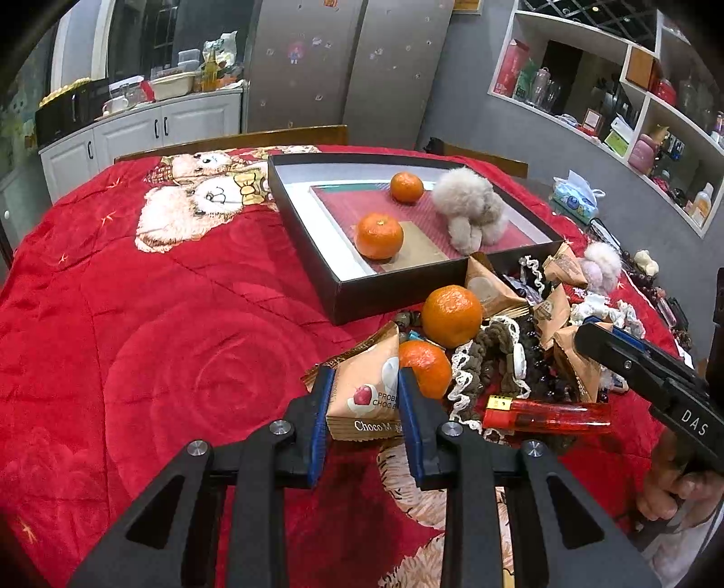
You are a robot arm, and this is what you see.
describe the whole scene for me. a table draped in a red quilted cover with cartoon bears holds a dark-rimmed box, some orange fruit, snack packets and a pile of hair accessories. a black gripper with blue tips reaches in from the front, and a hand holds another black tool at the right. behind the table are white cabinets, tall grey doors and white wall shelves full of household items.
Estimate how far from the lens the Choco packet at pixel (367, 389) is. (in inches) 4.2 inches.
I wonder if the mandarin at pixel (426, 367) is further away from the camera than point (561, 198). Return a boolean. False
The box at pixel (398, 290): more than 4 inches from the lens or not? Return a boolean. True
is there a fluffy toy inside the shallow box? yes, a pale fluffy one
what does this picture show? a gripper is holding a small wrapped snack over a table with a red cover, with oranges, a shallow box and assorted small items around it.
